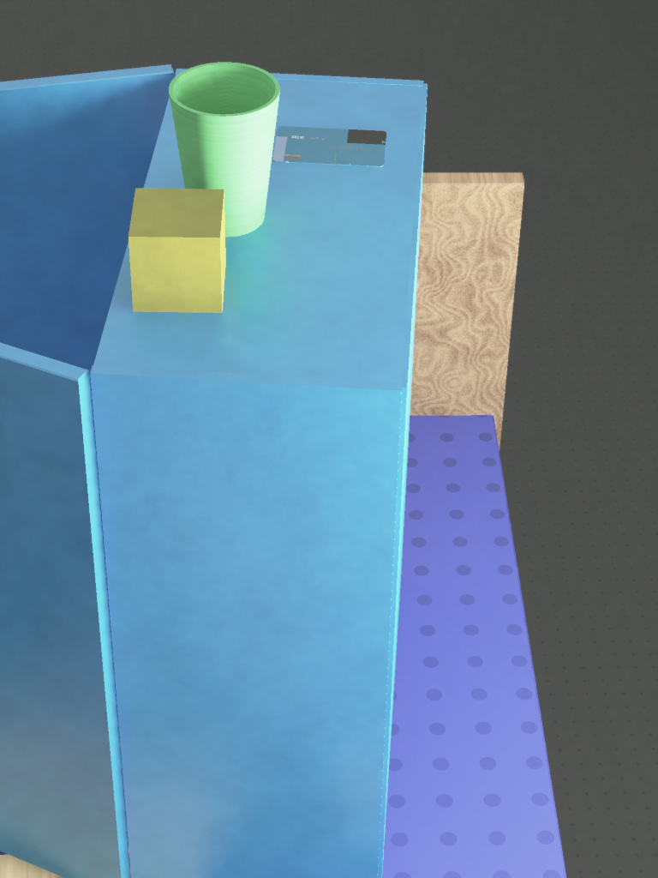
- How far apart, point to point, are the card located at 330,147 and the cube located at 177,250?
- ~0.25 m
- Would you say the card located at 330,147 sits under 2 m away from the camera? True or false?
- True
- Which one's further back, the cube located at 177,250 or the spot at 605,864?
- The spot at 605,864
